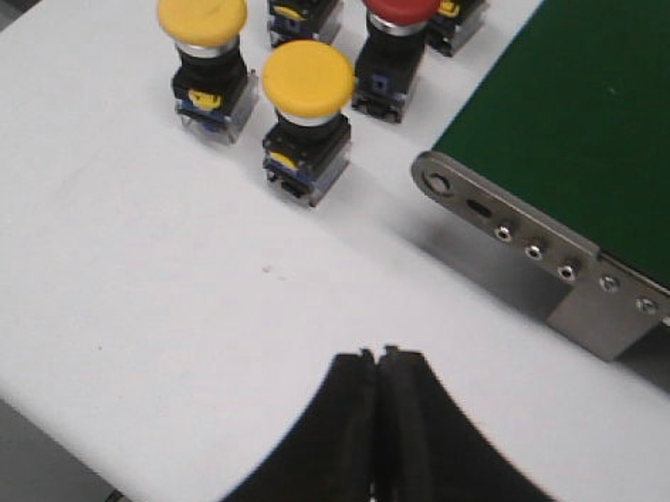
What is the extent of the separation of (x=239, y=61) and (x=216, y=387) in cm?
15.0

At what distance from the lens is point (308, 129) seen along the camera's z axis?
0.30 metres

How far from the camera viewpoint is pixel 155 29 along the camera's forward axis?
15.38 inches

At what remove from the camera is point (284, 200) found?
34.7 cm

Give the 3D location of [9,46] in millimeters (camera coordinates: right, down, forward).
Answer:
(-172, -109, 381)

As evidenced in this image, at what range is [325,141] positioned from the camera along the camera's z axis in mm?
316

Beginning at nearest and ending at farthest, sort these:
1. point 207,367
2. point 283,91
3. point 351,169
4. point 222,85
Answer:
point 283,91, point 207,367, point 222,85, point 351,169

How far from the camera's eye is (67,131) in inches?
14.13

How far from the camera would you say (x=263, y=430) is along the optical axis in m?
0.30

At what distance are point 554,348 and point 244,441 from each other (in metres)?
0.14

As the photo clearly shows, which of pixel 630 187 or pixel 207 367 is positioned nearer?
pixel 630 187

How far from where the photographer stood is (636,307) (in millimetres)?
268

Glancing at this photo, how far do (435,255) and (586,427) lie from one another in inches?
4.06

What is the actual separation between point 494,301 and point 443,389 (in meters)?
0.23

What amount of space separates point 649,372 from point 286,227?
183mm

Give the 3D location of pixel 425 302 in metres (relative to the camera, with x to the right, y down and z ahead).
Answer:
(0.042, 0.024, 0.325)

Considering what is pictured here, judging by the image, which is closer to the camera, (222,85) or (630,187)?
(630,187)

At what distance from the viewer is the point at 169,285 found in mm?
325

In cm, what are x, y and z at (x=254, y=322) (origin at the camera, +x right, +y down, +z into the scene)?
(-3.6, 3.2, 31.9)

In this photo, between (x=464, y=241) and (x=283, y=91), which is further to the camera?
(x=464, y=241)

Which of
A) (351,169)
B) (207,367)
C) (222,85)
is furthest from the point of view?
(351,169)

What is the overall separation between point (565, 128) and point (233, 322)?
168 millimetres

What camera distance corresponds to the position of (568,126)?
28.9 centimetres
